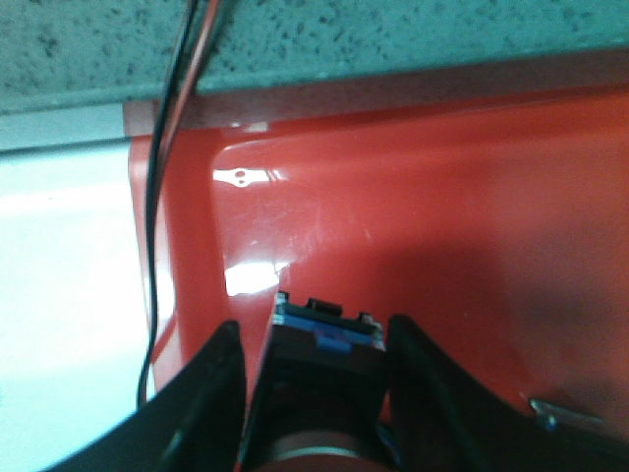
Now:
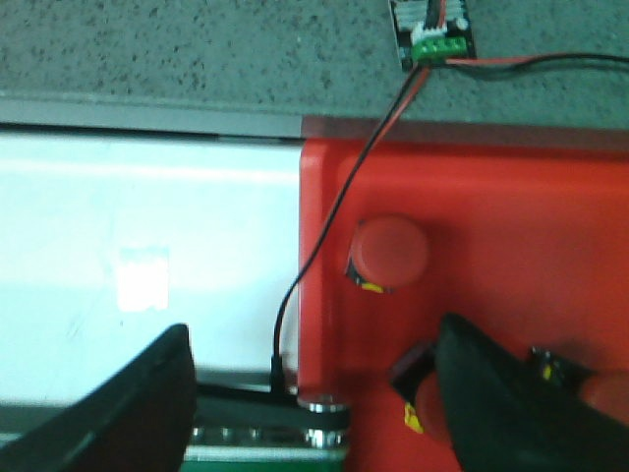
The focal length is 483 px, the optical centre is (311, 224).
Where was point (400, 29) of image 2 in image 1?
out of view
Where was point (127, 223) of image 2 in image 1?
out of view
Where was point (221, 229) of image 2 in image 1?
[47, 283]
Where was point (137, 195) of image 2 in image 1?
out of view
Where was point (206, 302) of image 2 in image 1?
[42, 390]
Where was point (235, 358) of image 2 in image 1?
hidden
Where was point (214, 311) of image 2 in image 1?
[55, 401]
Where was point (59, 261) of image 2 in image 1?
out of view
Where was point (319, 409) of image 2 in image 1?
out of view
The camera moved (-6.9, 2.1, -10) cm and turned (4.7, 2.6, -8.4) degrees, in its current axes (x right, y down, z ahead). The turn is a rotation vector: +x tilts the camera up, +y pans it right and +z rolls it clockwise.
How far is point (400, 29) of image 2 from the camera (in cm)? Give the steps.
In image 1: out of view, so can't triangulate
Estimated depth ~ 21.6 cm
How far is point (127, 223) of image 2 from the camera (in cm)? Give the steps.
In image 1: out of view, so can't triangulate
Estimated depth ~ 29.8 cm
